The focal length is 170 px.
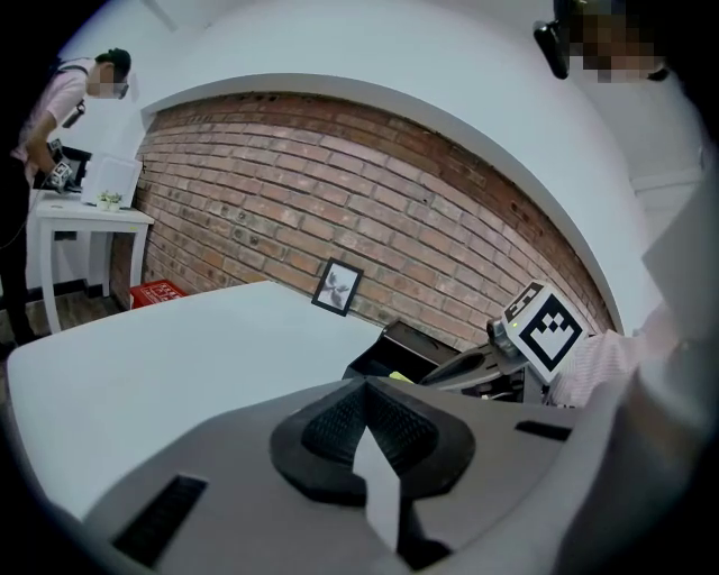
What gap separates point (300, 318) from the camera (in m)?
0.37

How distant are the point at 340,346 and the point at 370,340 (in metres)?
0.11

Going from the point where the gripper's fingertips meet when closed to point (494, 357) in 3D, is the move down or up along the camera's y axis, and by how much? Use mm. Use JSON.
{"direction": "down", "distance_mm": 21}

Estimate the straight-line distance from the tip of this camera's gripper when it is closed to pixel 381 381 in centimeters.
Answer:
1.2

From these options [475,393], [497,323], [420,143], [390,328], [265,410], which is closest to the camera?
[265,410]

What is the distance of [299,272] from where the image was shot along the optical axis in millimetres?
523

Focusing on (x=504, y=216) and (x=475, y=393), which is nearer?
(x=475, y=393)

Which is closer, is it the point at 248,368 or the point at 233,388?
the point at 233,388

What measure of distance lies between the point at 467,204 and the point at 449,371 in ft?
1.81

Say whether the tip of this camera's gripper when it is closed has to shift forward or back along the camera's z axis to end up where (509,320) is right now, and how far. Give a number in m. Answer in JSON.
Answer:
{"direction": "forward", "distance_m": 0.032}

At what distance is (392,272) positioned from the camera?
52.4cm

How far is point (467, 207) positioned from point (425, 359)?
1.740 feet

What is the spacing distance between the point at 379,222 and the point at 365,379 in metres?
0.48

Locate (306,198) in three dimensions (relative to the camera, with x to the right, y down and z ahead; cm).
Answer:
(-17.8, -29.1, 49.2)

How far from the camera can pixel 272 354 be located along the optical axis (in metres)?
0.22

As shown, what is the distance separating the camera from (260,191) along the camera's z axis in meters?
0.49

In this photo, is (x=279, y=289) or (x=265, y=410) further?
(x=279, y=289)

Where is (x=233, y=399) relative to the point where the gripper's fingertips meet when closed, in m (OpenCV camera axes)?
(-0.138, 0.059, 0.019)

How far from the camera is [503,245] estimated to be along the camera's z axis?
509 millimetres

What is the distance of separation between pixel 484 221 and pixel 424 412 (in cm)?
66.3

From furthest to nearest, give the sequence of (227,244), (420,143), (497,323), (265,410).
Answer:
1. (227,244)
2. (420,143)
3. (497,323)
4. (265,410)

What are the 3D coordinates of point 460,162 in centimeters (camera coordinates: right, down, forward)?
(34.8, -44.9, 46.7)

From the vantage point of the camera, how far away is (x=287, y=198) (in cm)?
49.1

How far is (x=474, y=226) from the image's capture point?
1.645ft

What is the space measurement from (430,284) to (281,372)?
0.48 m

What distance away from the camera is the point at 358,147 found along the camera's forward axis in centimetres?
46.7

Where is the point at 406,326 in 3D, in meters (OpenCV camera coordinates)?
(0.105, 0.089, 0.389)
